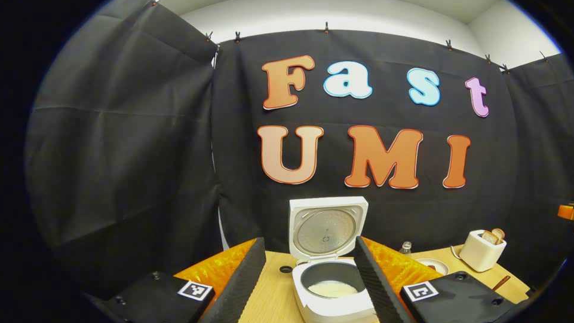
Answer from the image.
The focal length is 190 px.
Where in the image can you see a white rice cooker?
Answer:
<331, 305>
